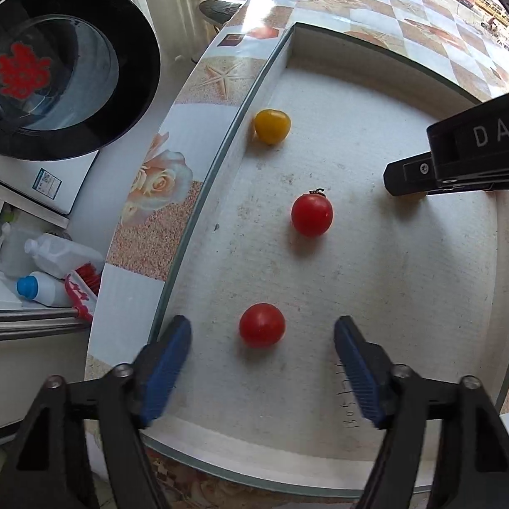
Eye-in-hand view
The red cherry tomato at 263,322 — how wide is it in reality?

2 centimeters.

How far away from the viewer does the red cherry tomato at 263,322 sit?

11 centimeters.

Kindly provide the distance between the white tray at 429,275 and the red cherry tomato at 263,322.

10 centimeters.

